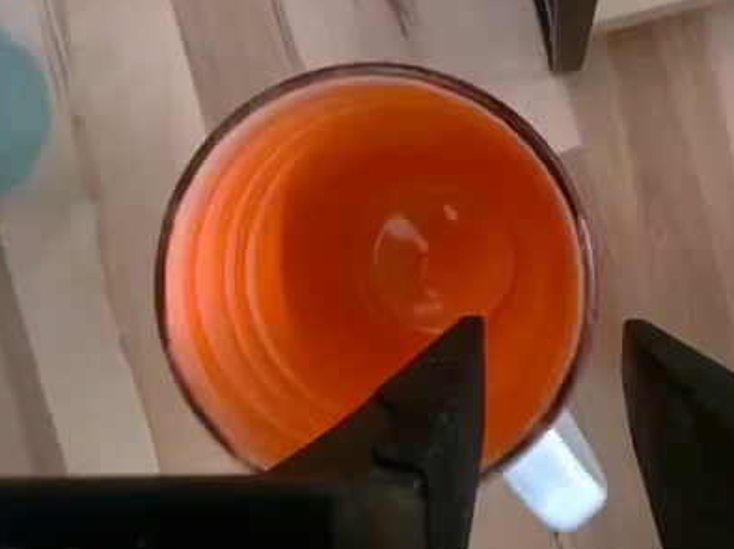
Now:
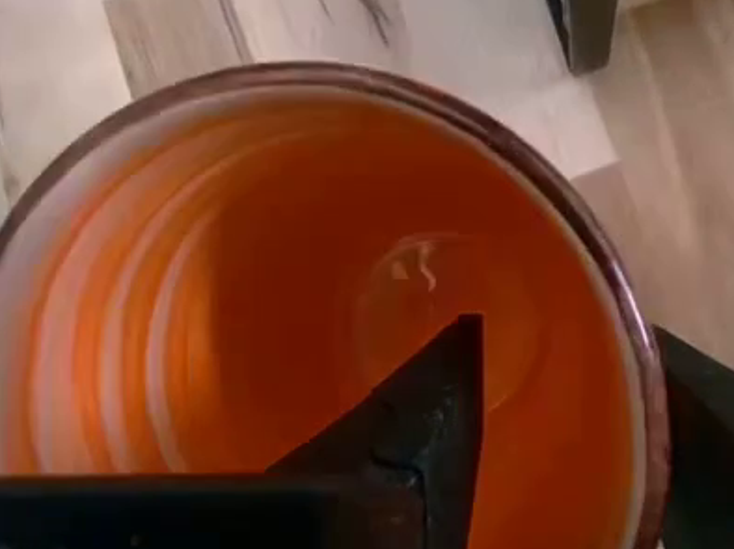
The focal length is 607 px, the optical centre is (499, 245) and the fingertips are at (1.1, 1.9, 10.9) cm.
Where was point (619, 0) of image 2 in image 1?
[594, 30]
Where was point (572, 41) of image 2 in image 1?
[555, 53]
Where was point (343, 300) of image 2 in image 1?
[366, 238]
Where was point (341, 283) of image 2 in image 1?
[366, 225]
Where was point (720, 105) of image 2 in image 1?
[664, 109]
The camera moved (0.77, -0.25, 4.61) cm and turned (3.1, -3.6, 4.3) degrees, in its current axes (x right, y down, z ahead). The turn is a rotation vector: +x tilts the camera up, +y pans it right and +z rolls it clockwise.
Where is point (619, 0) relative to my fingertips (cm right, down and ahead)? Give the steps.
Same point in image 1: (594, 30)
Lens distortion: small
With the camera's turn undone = (594, 30) rotated by (-3.1, 3.6, -4.3) degrees = (616, 56)
Disparity in y = 56 − 0 = 56 px
Pixels from centre = 56 − 245 = -189 px
Depth = (focal length × move down − pixels from centre × move ahead) ÷ disparity = (607 × (-0.25) − (-189) × 4.61) ÷ 56 = (-151.75 − (-871.29)) ÷ 56 = 719.54 ÷ 56 = 12.8 cm
Right of the camera = (x − centre x) × depth ÷ focal length = (619 − 499) × 12.8 ÷ 607 = 2.5 cm
Down from the camera = (y − centre y) × depth ÷ focal length = (0 − 245) × 12.8 ÷ 607 = -5.2 cm
Offset = (right, down, depth) − fingertips = (2.5, -5.2, 12.8) − (1.1, 1.9, 10.9) = (1.4, -7.1, 1.9) cm
Between the fingers? no
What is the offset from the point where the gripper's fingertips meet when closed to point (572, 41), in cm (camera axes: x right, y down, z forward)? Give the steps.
Same point in image 1: (555, 53)
Lens distortion: small
With the camera's turn undone = (555, 53) rotated by (-3.1, 3.6, -4.3) degrees = (579, 82)
Disparity in y = 82 − 41 = 41 px
Pixels from centre = 82 − 245 = -163 px
Depth = (focal length × move down − pixels from centre × move ahead) ÷ disparity = (607 × (-0.25) − (-163) × 4.61) ÷ 41 = (-151.75 − (-751.43)) ÷ 41 = 599.68 ÷ 41 = 14.6 cm
Right of the camera = (x − centre x) × depth ÷ focal length = (572 − 499) × 14.6 ÷ 607 = 1.8 cm
Down from the camera = (y − centre y) × depth ÷ focal length = (41 − 245) × 14.6 ÷ 607 = -4.9 cm
Offset = (right, down, depth) − fingertips = (1.8, -4.9, 14.6) − (1.1, 1.9, 10.9) = (0.7, -6.8, 3.7) cm
Between the fingers? no
